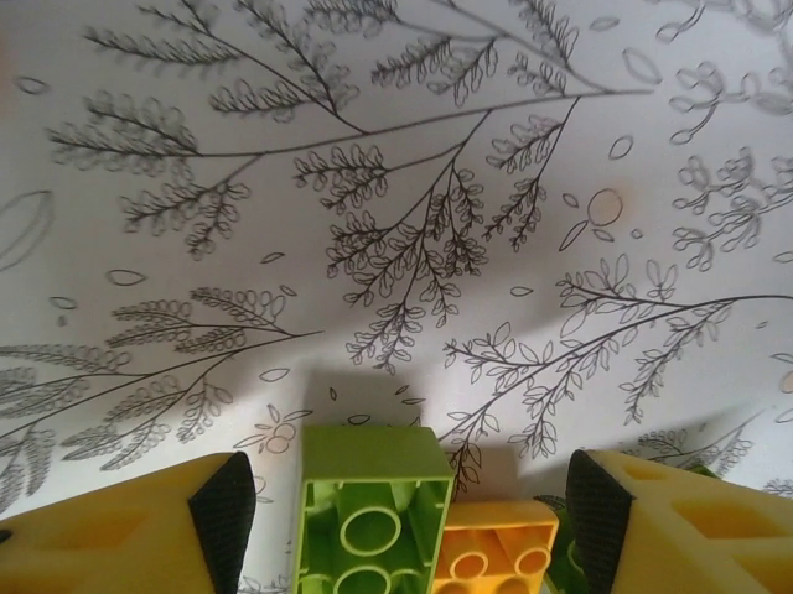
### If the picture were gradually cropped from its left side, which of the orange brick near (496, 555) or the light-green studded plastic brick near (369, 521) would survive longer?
the orange brick

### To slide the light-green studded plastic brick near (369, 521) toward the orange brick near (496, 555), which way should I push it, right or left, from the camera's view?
right

